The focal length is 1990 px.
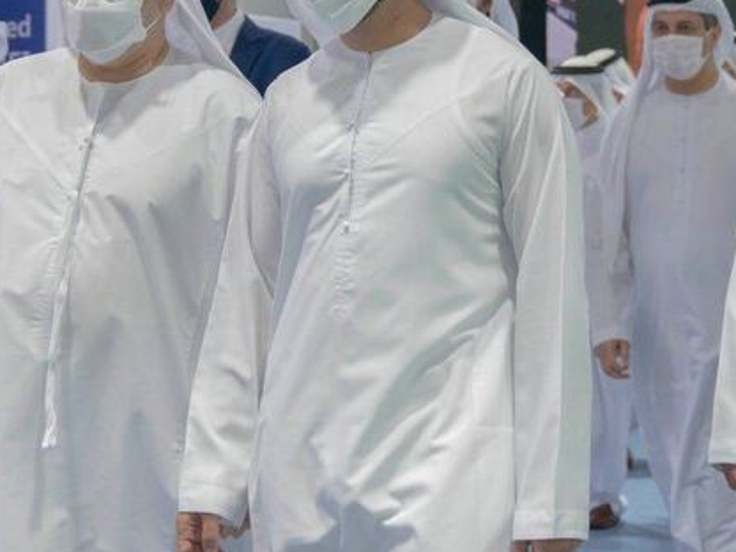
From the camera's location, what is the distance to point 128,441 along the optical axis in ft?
11.4

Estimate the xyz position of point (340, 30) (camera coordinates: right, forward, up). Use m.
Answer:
(-0.04, 3.02, 0.37)

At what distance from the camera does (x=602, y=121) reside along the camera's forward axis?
351 inches

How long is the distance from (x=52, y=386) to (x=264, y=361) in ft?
1.93

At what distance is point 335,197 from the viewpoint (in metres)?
2.91

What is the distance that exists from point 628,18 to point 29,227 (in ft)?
33.0

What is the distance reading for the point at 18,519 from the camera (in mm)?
3513

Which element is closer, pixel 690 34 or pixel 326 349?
pixel 326 349

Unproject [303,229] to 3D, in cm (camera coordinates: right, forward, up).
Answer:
(-10, 296, 7)

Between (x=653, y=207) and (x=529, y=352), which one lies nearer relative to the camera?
(x=529, y=352)

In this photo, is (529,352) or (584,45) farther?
(584,45)

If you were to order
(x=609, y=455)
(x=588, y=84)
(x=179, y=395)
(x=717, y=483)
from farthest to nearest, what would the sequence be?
(x=588, y=84), (x=609, y=455), (x=717, y=483), (x=179, y=395)

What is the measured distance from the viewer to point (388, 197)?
287 centimetres

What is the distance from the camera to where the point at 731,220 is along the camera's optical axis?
5.49 meters

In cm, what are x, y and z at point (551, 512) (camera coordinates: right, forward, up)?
(25, 271, -32)

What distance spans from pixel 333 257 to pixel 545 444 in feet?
1.36

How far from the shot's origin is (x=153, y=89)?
3.63 meters

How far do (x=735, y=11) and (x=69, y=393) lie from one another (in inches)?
507

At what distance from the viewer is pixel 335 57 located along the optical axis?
10.1 ft

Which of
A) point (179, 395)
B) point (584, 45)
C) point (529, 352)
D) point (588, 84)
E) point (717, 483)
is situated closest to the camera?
point (529, 352)

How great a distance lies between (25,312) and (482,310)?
1022mm

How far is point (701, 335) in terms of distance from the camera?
17.9 ft

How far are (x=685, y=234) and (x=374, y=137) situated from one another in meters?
2.74
